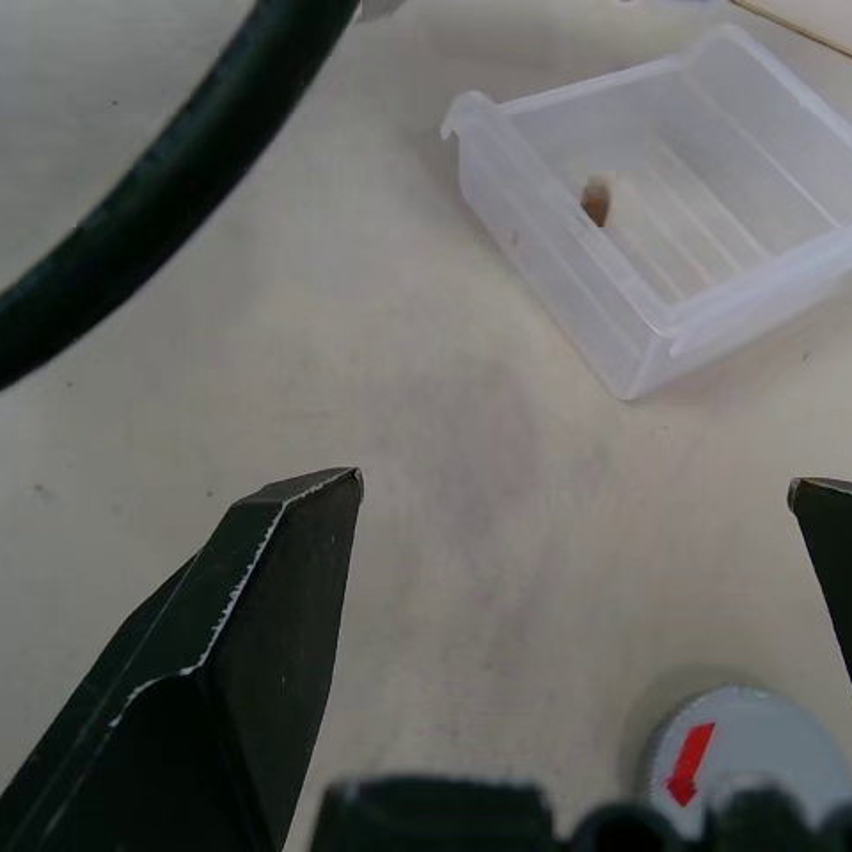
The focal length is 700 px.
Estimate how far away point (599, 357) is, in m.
0.199
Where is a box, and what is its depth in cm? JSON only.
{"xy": [725, 213], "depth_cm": 24.3}
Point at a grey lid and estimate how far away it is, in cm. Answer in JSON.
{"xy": [744, 755], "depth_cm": 15.8}
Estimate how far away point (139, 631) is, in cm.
6.1
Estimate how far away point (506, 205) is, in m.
0.203
